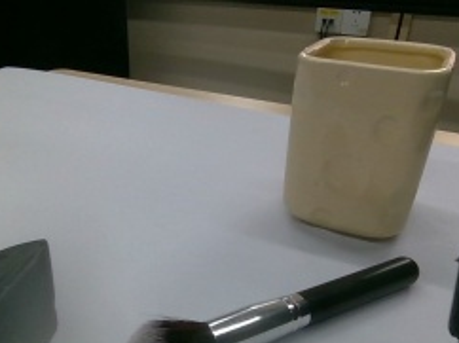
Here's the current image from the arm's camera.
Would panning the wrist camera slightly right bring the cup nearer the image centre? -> yes
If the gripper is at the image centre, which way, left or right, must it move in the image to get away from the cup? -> left
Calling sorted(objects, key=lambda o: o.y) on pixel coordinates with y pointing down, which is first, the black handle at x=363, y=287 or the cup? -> the cup
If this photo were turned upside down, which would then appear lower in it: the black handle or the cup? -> the cup
